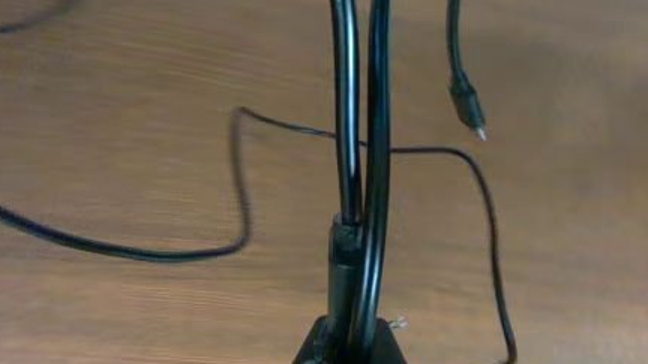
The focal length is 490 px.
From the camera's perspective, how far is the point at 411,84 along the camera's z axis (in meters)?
0.47

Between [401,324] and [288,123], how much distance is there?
200 mm

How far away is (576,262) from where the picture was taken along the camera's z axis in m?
0.45

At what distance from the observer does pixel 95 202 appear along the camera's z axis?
1.312 ft

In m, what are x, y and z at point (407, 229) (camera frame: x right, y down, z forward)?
(0.075, 0.043, 0.430)

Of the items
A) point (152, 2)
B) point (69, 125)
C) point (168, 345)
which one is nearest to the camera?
point (168, 345)

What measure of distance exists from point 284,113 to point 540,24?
29.8cm

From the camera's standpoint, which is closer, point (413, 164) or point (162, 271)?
point (162, 271)

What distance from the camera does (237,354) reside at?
388mm

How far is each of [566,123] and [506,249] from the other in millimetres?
152

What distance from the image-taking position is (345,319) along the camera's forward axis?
8.3cm

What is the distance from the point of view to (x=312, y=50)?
45.8 centimetres

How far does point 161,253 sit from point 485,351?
0.930 ft

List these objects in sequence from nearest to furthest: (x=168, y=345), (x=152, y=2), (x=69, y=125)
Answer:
(x=168, y=345)
(x=69, y=125)
(x=152, y=2)

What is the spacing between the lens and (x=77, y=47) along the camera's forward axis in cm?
42.8

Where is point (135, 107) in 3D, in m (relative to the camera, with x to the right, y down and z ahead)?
(-0.158, -0.064, 0.423)

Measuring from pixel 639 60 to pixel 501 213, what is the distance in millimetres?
259

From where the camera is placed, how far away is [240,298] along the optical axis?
39.8 centimetres

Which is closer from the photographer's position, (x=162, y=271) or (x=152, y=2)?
(x=162, y=271)

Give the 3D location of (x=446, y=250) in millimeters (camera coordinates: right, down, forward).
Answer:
(110, 62, 431)

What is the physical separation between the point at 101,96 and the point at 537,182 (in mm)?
403

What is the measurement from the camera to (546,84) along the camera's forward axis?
0.49m
